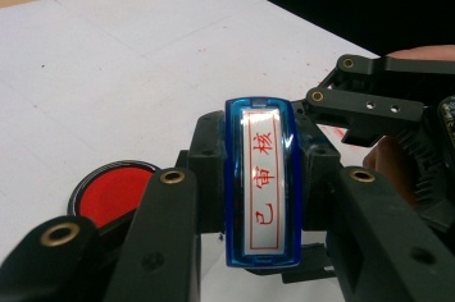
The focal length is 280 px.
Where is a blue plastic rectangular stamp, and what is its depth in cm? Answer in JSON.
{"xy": [263, 201], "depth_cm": 8.7}
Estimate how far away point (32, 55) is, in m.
0.266
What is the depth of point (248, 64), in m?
0.339
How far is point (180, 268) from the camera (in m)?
0.050
